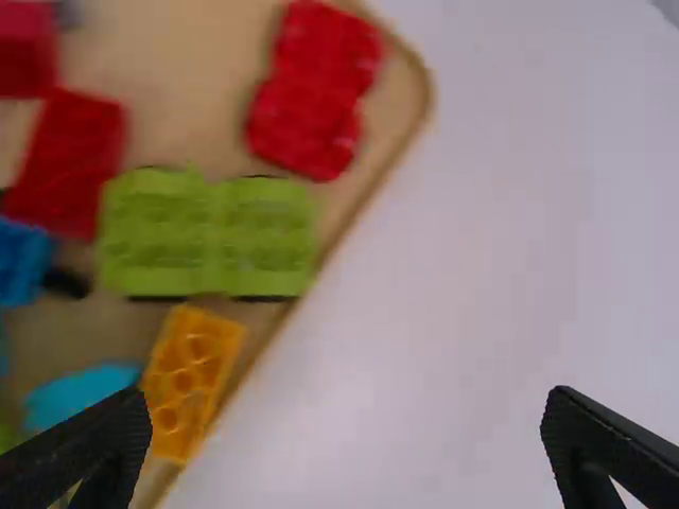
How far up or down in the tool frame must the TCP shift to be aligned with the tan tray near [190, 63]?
up: 0.070m
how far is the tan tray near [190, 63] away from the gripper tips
0.207m
